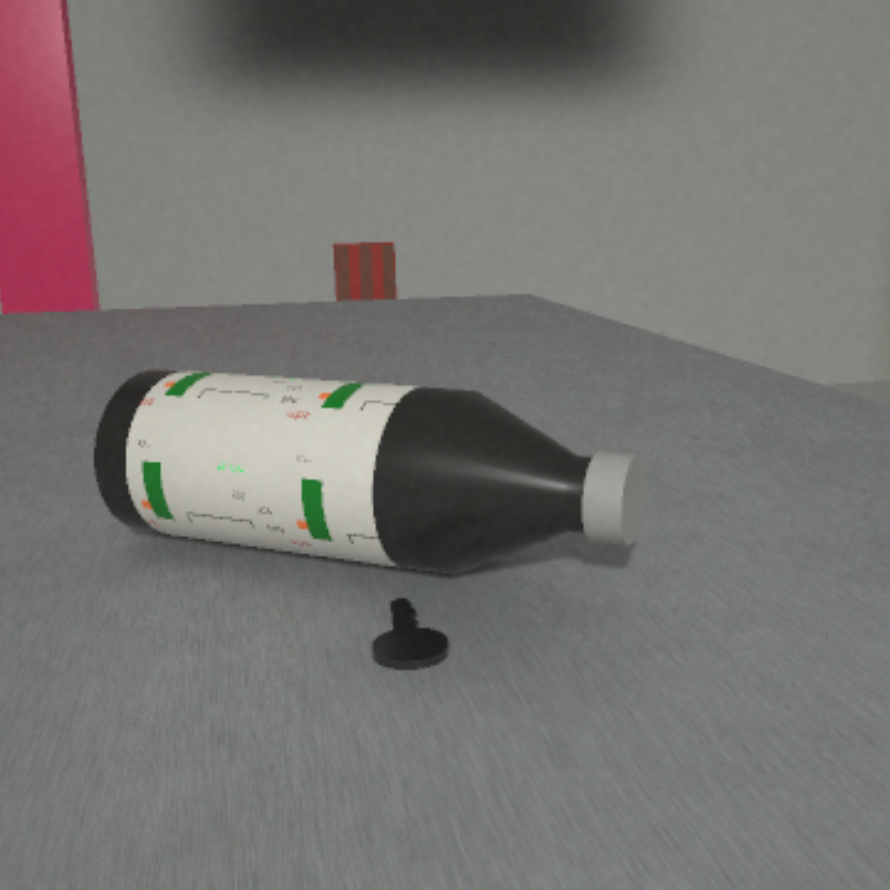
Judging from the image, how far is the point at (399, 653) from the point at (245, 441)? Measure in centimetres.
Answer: 10.6
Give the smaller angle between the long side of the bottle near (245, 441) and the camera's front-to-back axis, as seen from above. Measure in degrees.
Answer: 64
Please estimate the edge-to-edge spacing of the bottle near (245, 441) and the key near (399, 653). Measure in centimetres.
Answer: 1.5
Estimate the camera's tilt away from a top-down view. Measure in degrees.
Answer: 76
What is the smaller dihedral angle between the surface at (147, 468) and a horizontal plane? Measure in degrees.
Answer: 85
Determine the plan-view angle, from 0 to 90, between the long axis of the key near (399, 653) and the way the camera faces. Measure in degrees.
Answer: 15
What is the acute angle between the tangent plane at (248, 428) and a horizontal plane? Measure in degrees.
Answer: 53
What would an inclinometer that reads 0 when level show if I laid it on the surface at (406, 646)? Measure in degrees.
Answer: 1
